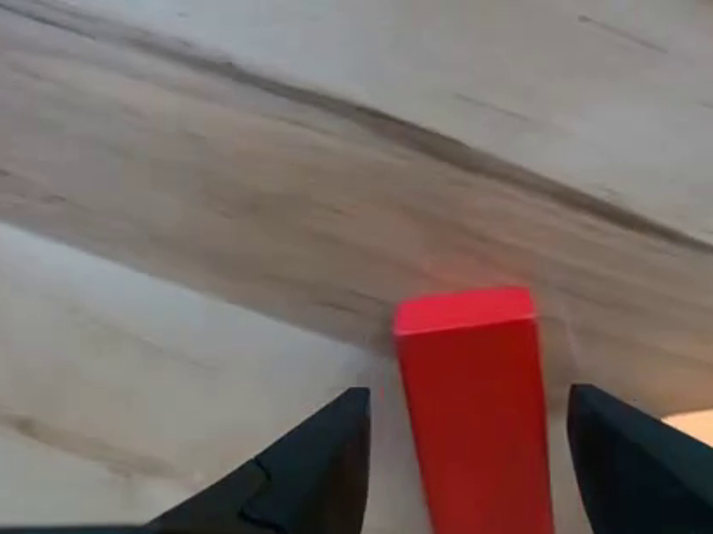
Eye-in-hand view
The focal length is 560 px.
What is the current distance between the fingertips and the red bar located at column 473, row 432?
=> 0.3 in.
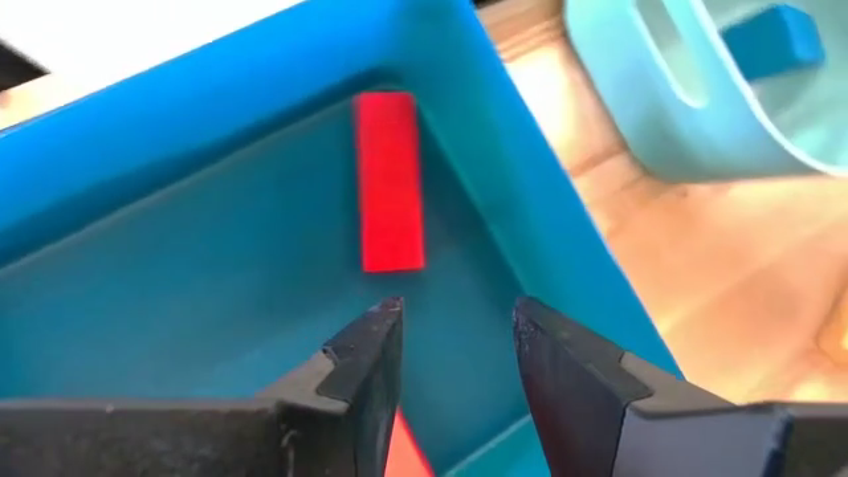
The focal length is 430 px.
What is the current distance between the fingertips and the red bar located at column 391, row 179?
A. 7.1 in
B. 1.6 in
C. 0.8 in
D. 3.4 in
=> D.
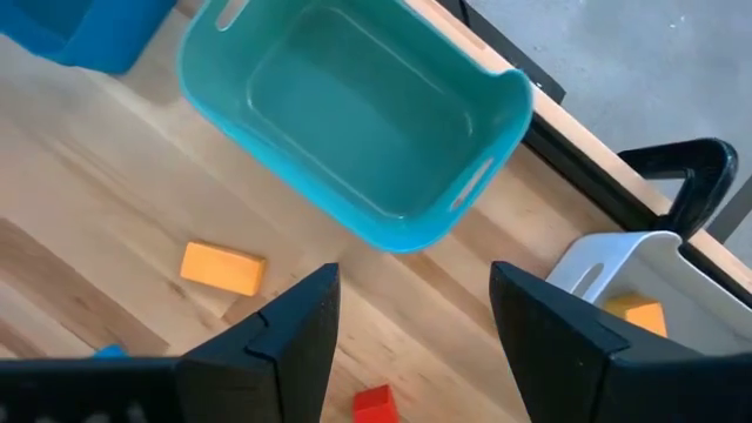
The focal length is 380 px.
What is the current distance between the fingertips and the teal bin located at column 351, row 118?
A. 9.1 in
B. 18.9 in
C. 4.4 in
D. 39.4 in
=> A.
